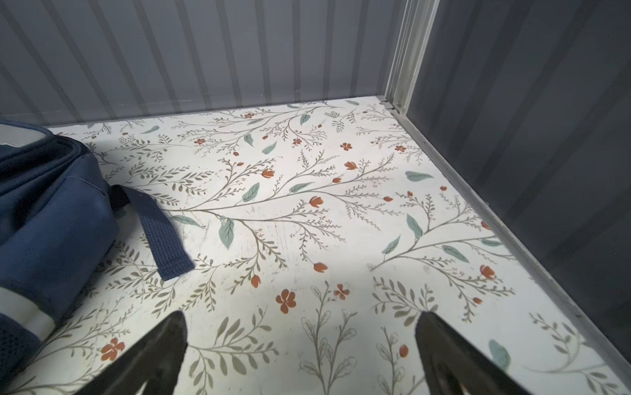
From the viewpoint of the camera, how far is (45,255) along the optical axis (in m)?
0.153

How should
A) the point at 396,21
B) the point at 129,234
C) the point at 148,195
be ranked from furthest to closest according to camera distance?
1. the point at 396,21
2. the point at 148,195
3. the point at 129,234

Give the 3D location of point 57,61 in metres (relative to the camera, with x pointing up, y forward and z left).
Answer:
(0.195, 0.333, 0.394)

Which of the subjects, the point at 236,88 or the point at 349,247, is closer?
the point at 349,247

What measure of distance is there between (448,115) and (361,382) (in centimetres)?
35.3

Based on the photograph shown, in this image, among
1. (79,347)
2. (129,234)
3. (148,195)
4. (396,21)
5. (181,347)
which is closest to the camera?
(181,347)

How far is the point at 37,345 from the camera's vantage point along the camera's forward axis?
0.510 feet

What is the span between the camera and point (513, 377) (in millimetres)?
167

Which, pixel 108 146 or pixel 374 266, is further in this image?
pixel 108 146

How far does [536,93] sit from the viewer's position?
0.795ft

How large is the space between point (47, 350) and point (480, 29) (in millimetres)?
508

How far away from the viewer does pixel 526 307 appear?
0.197 metres

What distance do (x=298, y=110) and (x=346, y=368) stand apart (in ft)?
1.136

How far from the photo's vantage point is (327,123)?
14.73 inches

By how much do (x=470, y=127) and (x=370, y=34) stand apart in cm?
21.4

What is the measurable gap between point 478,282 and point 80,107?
1.988 feet

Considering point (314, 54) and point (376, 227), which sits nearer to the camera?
point (376, 227)

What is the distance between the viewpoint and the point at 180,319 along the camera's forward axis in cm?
8.8

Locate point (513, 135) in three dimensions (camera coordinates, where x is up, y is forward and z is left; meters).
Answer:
(0.065, 0.271, -0.220)

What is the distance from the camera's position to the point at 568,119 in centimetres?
22.0

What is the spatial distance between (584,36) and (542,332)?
0.225 meters

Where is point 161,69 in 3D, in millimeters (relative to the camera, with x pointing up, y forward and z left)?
(197, 368, 253)

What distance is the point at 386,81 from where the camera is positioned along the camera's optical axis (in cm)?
44.8
